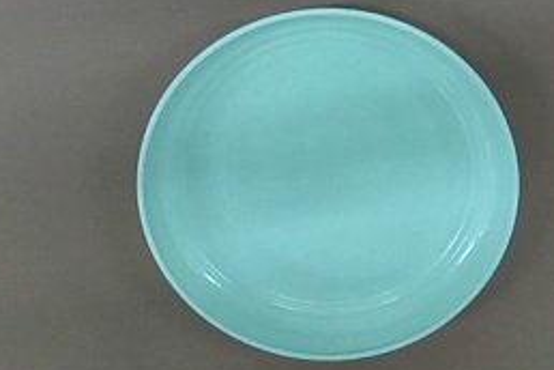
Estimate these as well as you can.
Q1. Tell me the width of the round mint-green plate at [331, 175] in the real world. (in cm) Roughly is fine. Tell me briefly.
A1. The span of the round mint-green plate at [331, 175] from edge to edge is 20cm.

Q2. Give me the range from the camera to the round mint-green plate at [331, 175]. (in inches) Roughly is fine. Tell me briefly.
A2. In camera coordinates, the round mint-green plate at [331, 175] has a depth of 18in.

